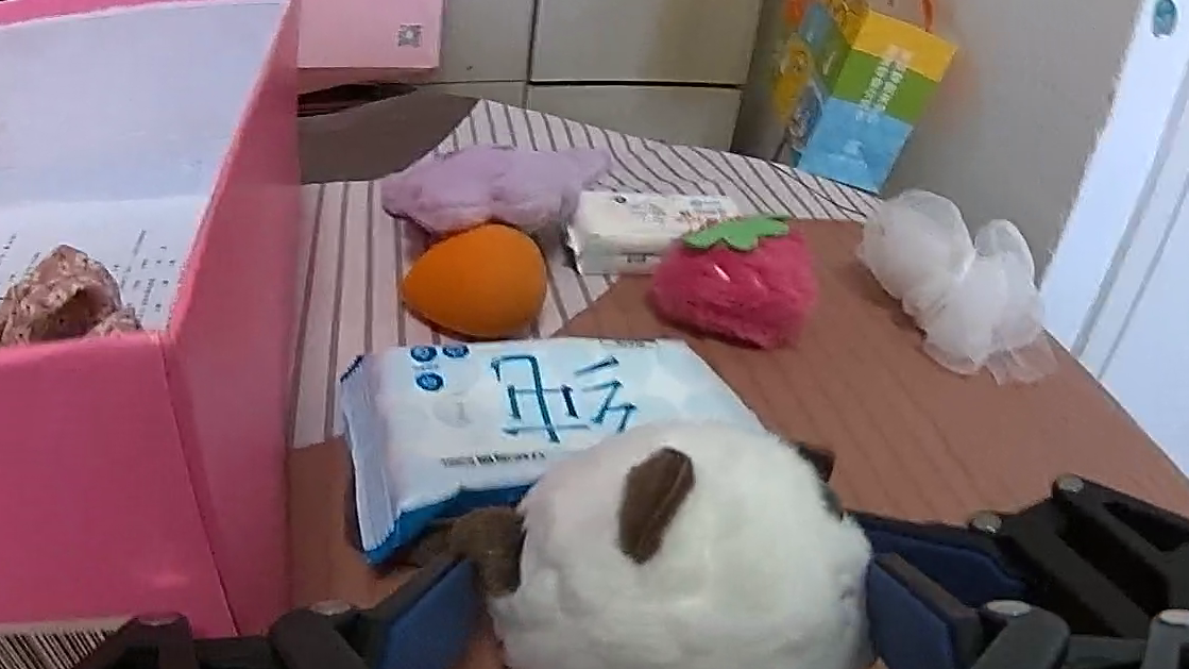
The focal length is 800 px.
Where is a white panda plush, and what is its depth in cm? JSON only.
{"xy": [686, 609], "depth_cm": 12.5}
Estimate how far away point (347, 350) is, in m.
0.27
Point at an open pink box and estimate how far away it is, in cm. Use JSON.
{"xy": [123, 386], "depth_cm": 8.2}
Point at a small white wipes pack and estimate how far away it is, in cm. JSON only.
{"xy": [644, 232], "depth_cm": 33.4}
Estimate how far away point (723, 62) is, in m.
1.14
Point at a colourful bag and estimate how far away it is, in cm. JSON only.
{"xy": [856, 88], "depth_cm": 74.5}
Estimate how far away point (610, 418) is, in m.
0.23
